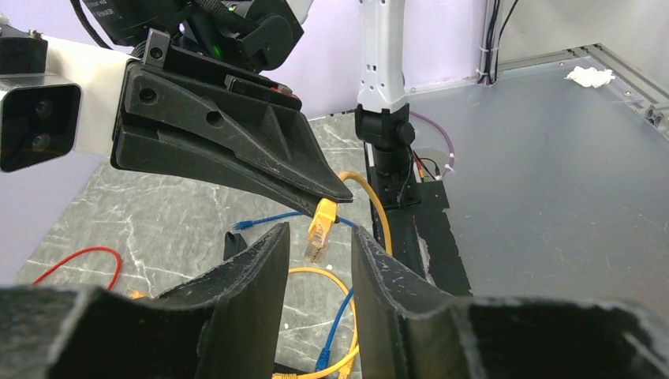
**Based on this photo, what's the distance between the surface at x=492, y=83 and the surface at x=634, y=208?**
Approximately 412 mm.

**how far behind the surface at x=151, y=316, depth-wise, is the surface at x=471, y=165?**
Approximately 574 mm.

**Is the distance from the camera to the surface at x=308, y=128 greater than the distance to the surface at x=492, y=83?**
No.

